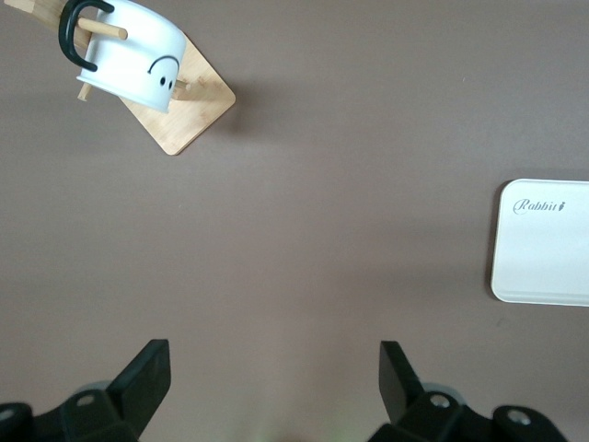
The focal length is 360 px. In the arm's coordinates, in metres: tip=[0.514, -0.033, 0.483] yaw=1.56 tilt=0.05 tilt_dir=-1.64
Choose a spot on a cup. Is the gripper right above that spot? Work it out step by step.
Cup: pixel (135, 68)
Spot straight below the gripper: (305, 236)
Gap right in the image ~ -0.157 m
Gap up in the image ~ 0.204 m
Image right, in the arm's axes = (cos(yaw), sin(yaw)) = (cos(1.56), sin(1.56)) = (0.011, 1.000)
Image up, in the arm's axes = (-sin(yaw), cos(yaw)) = (-1.000, 0.011)
Move = gap right * image right + gap up * image up = -0.157 * (0.011, 1.000) + 0.204 * (-1.000, 0.011) = (-0.206, -0.155) m
Goal = tip + move = (0.514, -0.033) + (-0.206, -0.155) = (0.308, -0.188) m
Distance to move = sqrt((-0.206)**2 + (-0.155)**2) = 0.258 m
Lined up (within 0.02 m)? 0.258 >= 0.02, so no
